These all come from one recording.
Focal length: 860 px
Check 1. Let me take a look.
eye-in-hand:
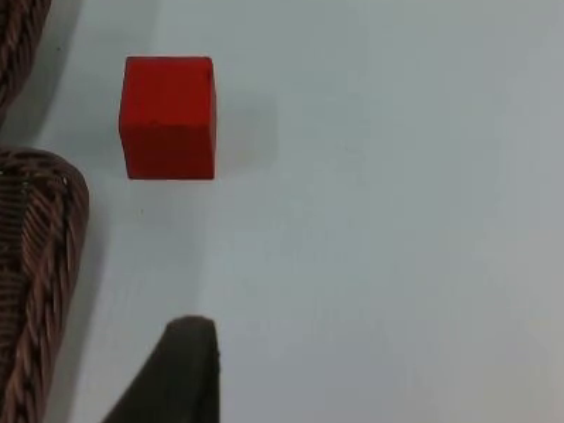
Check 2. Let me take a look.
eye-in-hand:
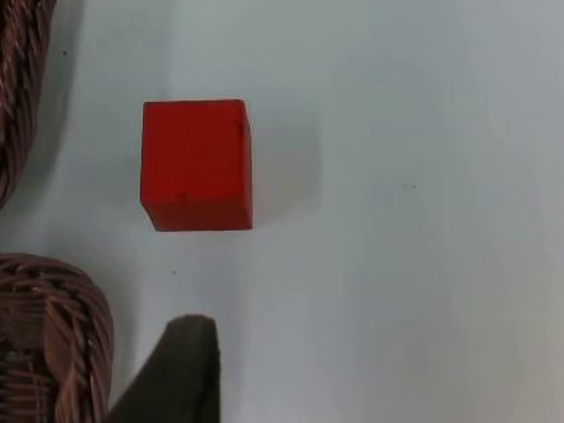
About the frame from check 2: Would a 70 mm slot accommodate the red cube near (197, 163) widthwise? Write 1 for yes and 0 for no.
1
